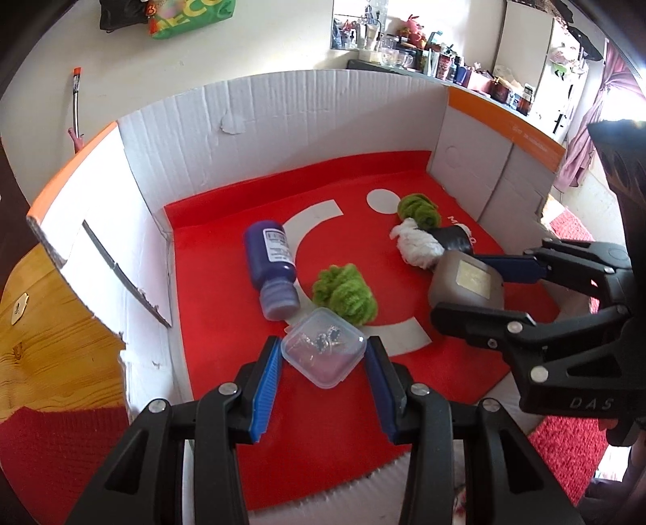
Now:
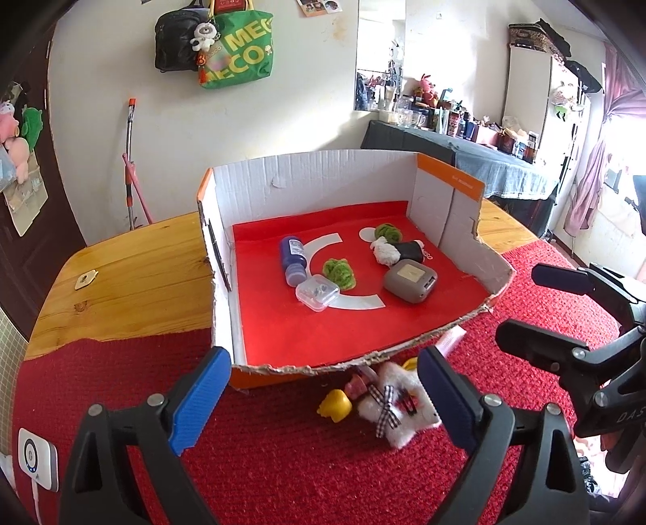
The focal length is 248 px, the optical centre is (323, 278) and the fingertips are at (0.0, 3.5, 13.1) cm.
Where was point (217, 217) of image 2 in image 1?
[134, 197]
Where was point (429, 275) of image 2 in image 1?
[497, 280]
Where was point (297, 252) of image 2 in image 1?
[280, 255]
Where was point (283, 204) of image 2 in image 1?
[243, 160]
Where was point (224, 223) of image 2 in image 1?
[150, 205]
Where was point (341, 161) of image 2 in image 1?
[339, 87]
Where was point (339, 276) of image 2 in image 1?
[350, 303]
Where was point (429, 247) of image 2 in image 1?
[468, 224]
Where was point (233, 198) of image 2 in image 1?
[156, 162]
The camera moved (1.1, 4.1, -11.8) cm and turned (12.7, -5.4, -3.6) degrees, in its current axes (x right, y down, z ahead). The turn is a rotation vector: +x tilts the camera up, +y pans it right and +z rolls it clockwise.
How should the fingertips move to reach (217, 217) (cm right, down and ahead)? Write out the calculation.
Match in image 1: (134, 197)
Lens distortion: too large to triangulate
Depth by eye ≈ 24.4 cm
Right of the camera ≈ -11.5 cm
Down from the camera ≈ -6.6 cm
From the fingertips = (right, down, depth) − fingertips = (-11.5, -6.6, 24.4) − (0.0, 3.5, 13.1) = (-11.5, -10.1, 11.3) cm
Is that point where the fingertips would close? no
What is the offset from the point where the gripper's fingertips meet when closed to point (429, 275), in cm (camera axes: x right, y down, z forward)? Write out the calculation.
Match in image 1: (497, 280)
Lens distortion: too large to triangulate
Depth by eye ≈ 23.5 cm
Right of the camera ≈ 10.8 cm
Down from the camera ≈ -0.4 cm
From the fingertips = (right, down, depth) − fingertips = (10.8, -0.4, 23.5) − (0.0, 3.5, 13.1) = (10.8, -3.9, 10.4) cm
Is that point where the fingertips would close? no
